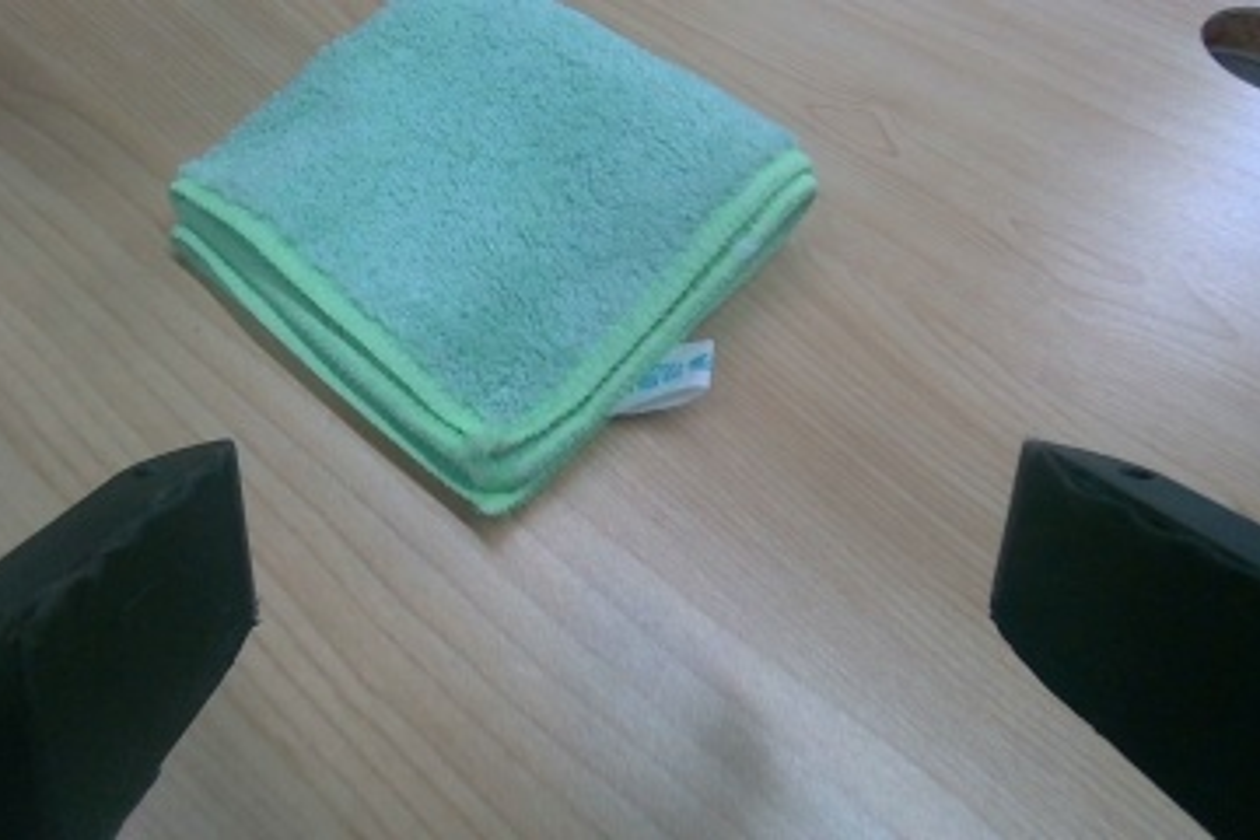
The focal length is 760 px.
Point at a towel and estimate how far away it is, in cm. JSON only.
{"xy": [484, 211], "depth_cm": 18.4}
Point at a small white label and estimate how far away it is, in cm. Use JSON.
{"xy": [680, 379], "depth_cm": 17.7}
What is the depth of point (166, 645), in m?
0.07
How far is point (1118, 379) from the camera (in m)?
0.19
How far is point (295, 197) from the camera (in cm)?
18.5
